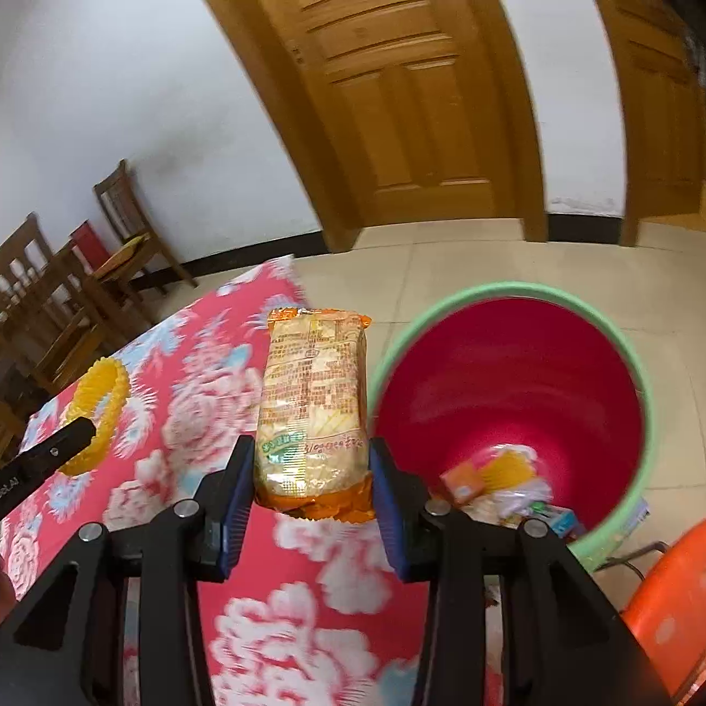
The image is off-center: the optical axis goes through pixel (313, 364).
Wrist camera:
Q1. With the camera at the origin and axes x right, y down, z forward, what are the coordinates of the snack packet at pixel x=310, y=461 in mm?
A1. -1, 33, 105

